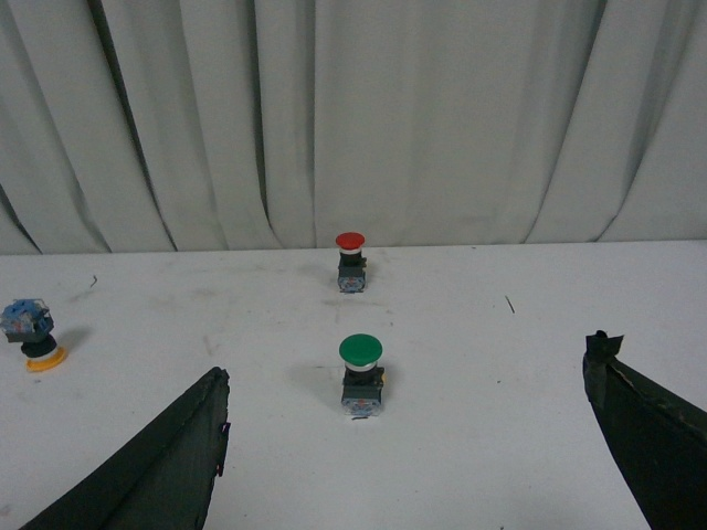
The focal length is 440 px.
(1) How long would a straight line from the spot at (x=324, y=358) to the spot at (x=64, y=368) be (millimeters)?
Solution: 291 mm
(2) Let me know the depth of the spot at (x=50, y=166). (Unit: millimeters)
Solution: 617 mm
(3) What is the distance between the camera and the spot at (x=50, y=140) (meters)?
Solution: 0.596 m
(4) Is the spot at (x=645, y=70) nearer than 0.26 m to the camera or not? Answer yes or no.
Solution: no
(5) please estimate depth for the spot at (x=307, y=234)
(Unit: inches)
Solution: 27.2 in
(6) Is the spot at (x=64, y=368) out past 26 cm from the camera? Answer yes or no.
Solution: yes
